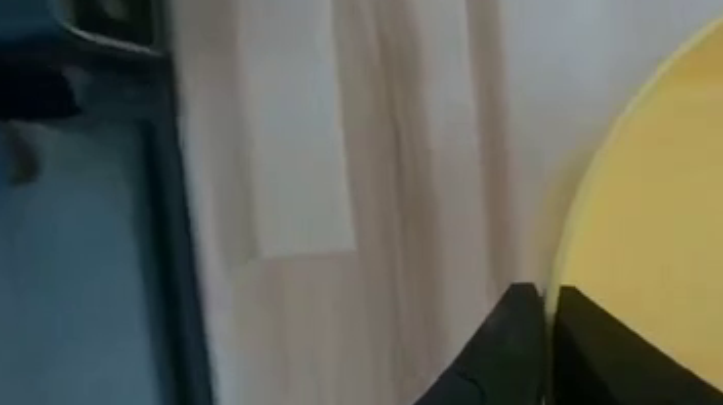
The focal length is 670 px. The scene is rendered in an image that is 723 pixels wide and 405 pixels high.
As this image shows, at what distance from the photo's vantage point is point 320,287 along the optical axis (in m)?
0.227

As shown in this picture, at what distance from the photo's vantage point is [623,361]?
73mm

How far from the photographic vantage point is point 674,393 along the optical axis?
0.209 ft

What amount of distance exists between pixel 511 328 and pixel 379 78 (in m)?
0.144

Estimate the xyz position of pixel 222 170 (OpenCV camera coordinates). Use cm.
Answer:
(-4.5, -1.1, 23.1)

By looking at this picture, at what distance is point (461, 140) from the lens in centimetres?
21.2

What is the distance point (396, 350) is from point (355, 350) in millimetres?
14

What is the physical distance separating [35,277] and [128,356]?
0.169 metres

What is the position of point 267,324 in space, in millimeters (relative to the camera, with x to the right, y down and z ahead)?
(-30, 41, 233)

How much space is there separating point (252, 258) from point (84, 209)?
762 mm

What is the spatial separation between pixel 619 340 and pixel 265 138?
0.166 m

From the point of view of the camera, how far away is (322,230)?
225 mm

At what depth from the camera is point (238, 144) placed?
0.229m

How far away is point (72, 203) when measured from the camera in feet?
3.042

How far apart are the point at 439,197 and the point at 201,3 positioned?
100mm

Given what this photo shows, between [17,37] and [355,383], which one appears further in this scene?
[355,383]

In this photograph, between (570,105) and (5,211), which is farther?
(5,211)

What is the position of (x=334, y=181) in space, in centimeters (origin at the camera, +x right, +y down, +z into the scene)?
(-0.8, -0.7, 22.3)

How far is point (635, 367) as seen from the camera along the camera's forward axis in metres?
0.070

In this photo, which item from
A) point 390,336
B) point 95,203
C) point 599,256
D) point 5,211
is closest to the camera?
point 599,256

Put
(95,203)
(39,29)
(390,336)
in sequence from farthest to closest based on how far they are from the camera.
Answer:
(95,203)
(390,336)
(39,29)

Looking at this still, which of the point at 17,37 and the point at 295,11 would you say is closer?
the point at 17,37

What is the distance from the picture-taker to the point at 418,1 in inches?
8.31
